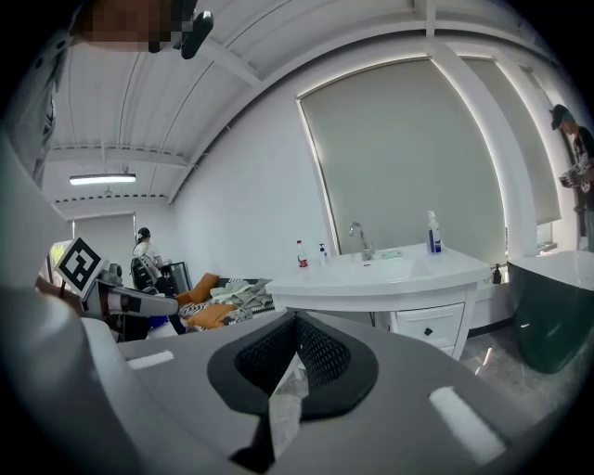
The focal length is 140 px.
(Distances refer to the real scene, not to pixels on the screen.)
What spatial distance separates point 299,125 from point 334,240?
1082 millimetres

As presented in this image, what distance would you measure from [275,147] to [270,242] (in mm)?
922

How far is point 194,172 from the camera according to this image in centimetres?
211.4

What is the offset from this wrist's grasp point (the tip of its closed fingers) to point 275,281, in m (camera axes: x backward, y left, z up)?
(-0.673, 0.125, -0.187)

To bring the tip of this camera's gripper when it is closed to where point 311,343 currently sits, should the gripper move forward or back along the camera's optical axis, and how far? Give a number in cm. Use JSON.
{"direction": "back", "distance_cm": 2.1}

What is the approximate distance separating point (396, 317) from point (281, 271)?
3.368ft

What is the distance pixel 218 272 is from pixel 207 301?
1.489 ft

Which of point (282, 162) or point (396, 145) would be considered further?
point (282, 162)

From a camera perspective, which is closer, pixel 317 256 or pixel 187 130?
pixel 317 256

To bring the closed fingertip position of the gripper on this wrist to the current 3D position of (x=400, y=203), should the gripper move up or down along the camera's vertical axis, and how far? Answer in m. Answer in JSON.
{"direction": "up", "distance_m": 0.326}

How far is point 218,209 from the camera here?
5.703 feet

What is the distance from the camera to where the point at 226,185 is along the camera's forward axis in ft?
5.245

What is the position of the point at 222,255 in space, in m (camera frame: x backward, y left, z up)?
(-1.807, 1.058, -0.220)

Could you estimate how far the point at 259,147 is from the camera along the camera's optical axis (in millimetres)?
1287

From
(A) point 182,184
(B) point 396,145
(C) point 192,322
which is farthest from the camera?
(A) point 182,184

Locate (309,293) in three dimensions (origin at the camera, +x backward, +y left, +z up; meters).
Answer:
(-0.600, -0.050, -0.240)

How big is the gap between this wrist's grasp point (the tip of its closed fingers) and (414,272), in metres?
0.591

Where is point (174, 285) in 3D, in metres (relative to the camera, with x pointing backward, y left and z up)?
(-2.457, 2.792, -1.024)

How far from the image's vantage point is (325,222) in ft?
3.482

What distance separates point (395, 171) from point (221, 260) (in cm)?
222.5

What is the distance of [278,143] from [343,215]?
0.912 meters

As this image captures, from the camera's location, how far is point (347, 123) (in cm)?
98.4

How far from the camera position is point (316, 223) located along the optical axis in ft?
3.553

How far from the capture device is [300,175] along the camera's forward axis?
3.627 ft

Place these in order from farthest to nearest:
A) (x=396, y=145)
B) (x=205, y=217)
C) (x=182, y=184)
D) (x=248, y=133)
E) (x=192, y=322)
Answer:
(x=182, y=184)
(x=205, y=217)
(x=248, y=133)
(x=192, y=322)
(x=396, y=145)

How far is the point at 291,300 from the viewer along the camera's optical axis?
693 millimetres

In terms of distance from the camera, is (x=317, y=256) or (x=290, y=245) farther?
(x=290, y=245)
